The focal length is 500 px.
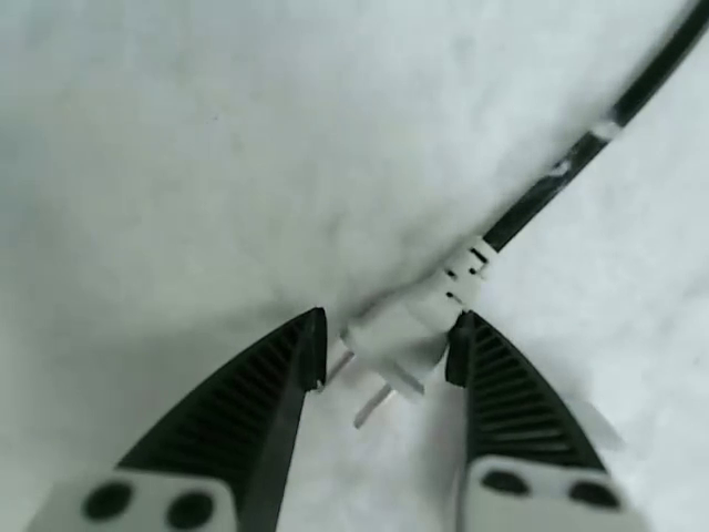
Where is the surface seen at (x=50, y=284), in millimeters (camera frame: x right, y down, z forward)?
(-81, 7, 137)

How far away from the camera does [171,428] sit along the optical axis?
0.301ft

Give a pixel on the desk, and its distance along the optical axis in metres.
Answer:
[166,132], 0.125 metres

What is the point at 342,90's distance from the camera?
118 millimetres

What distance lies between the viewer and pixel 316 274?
129mm

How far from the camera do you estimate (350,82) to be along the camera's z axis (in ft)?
0.38

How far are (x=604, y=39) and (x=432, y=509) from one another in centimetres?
12.8

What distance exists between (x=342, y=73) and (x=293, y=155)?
0.073ft

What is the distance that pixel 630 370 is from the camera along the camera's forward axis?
0.13m

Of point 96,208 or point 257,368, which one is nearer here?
point 257,368

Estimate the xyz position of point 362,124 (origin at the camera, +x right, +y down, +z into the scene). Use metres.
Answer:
(0.003, -0.032, 0.119)

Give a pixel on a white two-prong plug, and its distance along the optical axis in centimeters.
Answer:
(397, 345), 12.7 centimeters

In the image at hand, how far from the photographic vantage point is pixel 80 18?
0.12 m

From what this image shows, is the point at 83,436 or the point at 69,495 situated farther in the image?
the point at 83,436

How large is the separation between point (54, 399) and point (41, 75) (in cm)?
8.9

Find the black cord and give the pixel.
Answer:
(575,155)

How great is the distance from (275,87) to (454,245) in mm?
57

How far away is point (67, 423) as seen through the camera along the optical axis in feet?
0.48

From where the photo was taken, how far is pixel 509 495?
7.3 centimetres

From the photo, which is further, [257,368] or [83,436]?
[83,436]
